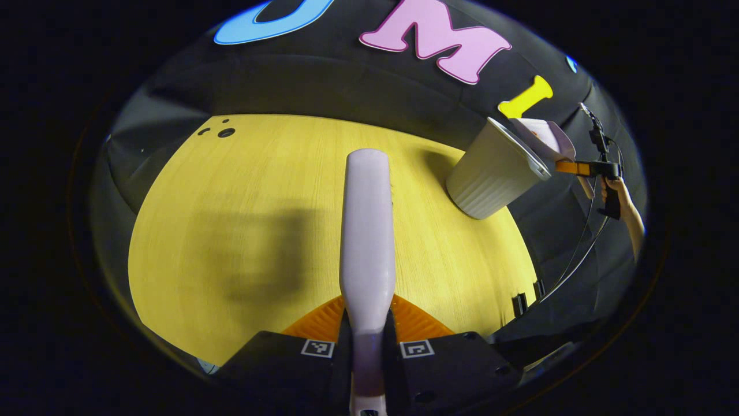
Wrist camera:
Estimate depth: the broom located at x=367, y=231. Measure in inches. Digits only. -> 4.4
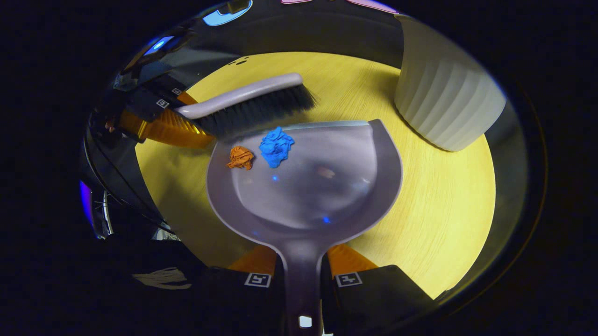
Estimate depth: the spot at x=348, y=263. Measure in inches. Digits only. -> 3.2
